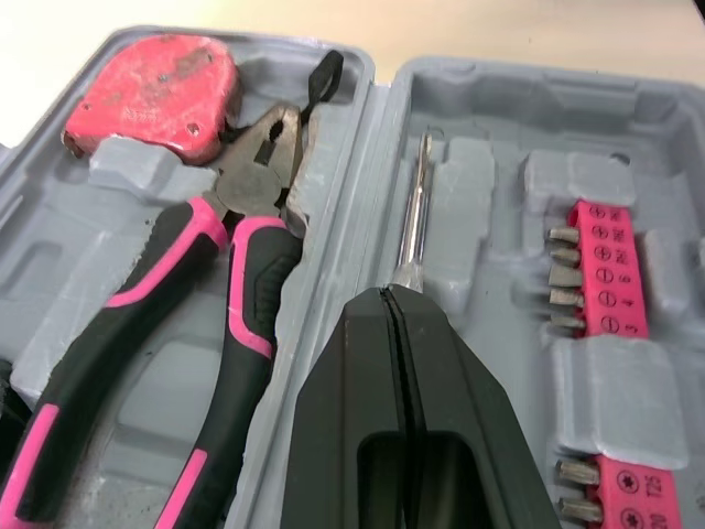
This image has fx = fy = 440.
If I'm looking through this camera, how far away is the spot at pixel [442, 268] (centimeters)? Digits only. 12.6
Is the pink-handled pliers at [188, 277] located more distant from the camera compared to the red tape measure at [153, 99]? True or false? false
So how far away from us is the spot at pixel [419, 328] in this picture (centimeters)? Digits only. 7.3
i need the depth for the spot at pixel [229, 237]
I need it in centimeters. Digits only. 13.8
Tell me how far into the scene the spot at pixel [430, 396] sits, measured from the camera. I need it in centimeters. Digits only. 6.1
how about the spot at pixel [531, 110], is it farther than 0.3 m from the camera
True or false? false
